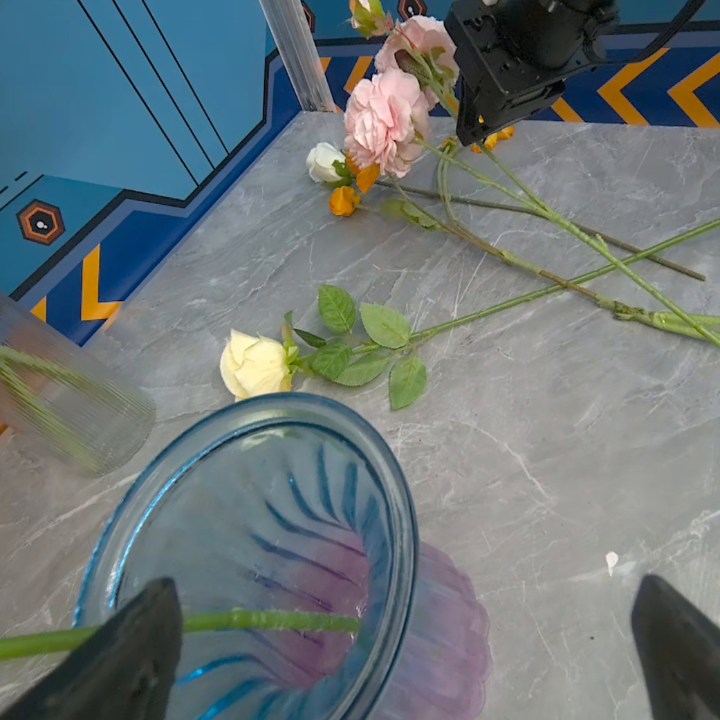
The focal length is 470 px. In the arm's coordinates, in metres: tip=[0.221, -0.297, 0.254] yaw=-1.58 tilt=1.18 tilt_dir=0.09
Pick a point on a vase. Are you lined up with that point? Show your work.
Vase: pixel (67, 402)
Spot straight below the gripper: (495, 704)
Error right in the image ~ -0.333 m
Error up in the image ~ 0.199 m
Image right, in the arm's axes = (cos(yaw), sin(yaw)) = (cos(-1.58), sin(-1.58)) = (-0.009, -1.000)
Image up, in the arm's axes = (-sin(yaw), cos(yaw)) = (1.000, -0.009)
Move = error right * image right + error up * image up = -0.333 * (-0.009, -1.000) + 0.199 * (1.000, -0.009) = (0.202, 0.331) m
Goal = tip + move = (0.221, -0.297) + (0.202, 0.331) = (0.423, 0.034) m
Length of the move = sqrt(0.202**2 + 0.331**2) = 0.388 m
Lined up (within 0.02 m)? 0.388 >= 0.02, so no
